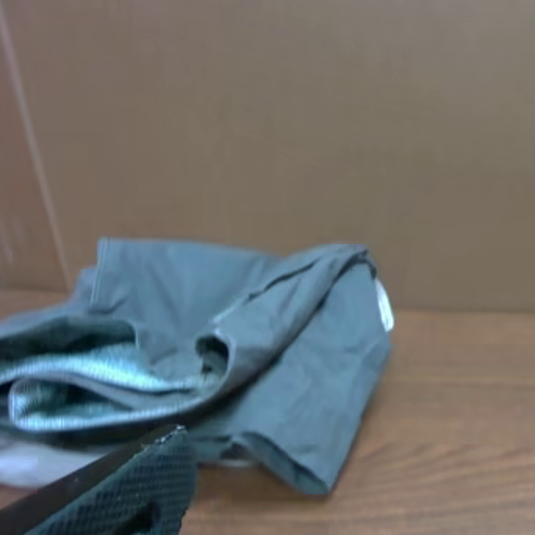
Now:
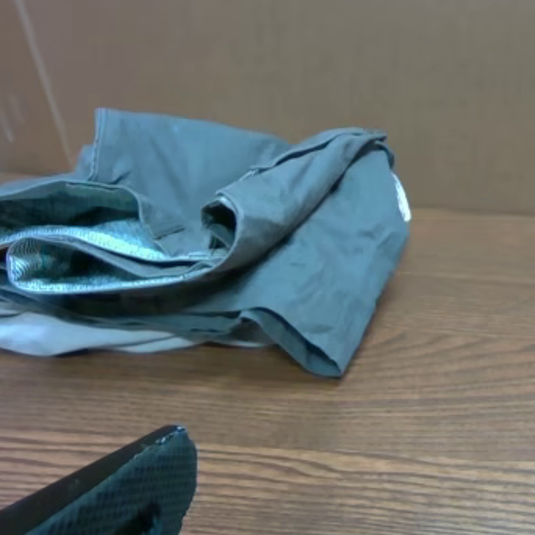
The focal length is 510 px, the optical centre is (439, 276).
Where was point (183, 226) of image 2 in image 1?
[177, 346]
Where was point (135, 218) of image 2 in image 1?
[131, 342]
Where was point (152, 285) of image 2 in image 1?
[147, 417]
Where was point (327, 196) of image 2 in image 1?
[313, 314]
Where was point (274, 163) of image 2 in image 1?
[264, 287]
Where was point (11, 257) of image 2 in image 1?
[13, 396]
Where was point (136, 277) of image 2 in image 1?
[132, 408]
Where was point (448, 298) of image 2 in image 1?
[431, 403]
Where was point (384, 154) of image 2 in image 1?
[366, 266]
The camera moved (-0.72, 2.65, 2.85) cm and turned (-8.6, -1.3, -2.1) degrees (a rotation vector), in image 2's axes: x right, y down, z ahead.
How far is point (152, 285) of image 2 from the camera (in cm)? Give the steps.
Match in image 1: (147, 417)
Lens distortion: small
Without the rotation = (147, 417) rotated by (8.6, 1.3, 2.1) degrees = (167, 326)
Shift in y = 326 - 285 = 41 px
Pixels from centre = 326 - 276 = 50 px
Depth = (focal length · move down - pixels from centre · move ahead) / shift = (510 · 2.65 - 50 · 2.85) / 41 = (1351.5 - 142.5) / 41 = 1209 / 41 = 29.5 cm
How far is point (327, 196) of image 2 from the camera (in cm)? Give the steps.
Match in image 1: (313, 314)
Lens distortion: small
Without the rotation = (313, 314) rotated by (8.6, 1.3, 2.1) degrees = (325, 233)
Shift in y = 233 - 196 = 37 px
Pixels from centre = 233 - 276 = -43 px
Depth = (focal length · move down - pixels from centre · move ahead) / shift = (510 · 2.65 - (-43) · 2.85) / 37 = (1351.5 - (-122.55)) / 37 = 1474.05 / 37 = 39.8 cm
